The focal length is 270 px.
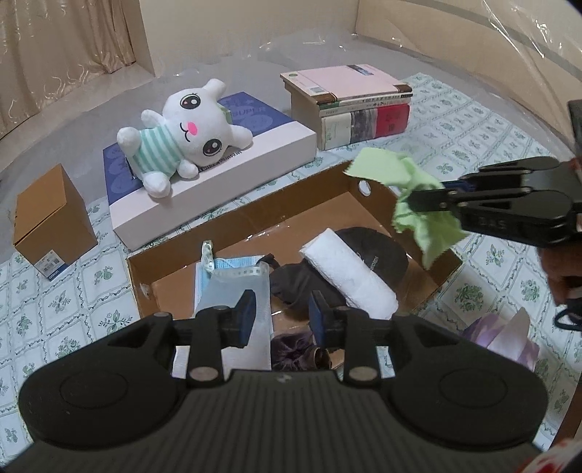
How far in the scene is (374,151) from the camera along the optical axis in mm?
249

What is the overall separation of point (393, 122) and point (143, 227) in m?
0.517

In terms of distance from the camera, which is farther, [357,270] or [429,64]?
[429,64]

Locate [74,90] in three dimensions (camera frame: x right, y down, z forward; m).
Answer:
(-1.341, -0.896, 1.170)

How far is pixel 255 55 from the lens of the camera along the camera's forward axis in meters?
0.969

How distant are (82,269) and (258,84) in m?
0.684

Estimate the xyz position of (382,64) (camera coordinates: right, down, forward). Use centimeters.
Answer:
(40.1, -66.9, 89.7)

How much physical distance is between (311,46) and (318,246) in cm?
114.2

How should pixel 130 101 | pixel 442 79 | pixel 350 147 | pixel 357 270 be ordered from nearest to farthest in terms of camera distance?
1. pixel 357 270
2. pixel 350 147
3. pixel 130 101
4. pixel 442 79

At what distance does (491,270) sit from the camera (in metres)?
0.317

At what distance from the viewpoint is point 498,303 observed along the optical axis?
0.925 ft

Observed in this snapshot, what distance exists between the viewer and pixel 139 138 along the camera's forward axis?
1.027ft

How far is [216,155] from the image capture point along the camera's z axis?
14.74 inches

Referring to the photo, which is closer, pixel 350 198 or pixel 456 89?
pixel 350 198

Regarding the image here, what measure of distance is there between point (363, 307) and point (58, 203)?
441mm

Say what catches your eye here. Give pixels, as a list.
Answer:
- cardboard box [429,287]

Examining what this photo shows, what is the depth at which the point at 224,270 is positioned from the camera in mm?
295

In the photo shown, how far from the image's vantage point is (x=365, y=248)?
311mm
